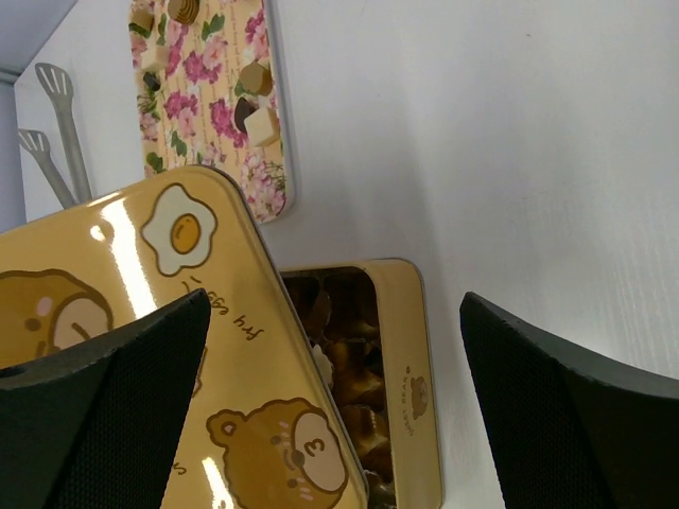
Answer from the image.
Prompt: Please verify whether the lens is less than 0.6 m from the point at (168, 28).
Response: Yes.

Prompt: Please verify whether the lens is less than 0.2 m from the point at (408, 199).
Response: No.

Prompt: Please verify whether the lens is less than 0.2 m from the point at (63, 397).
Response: Yes.

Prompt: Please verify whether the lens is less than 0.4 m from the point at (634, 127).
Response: Yes.

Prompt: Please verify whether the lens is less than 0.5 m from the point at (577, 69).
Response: Yes.

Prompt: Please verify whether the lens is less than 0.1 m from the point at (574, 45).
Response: No.

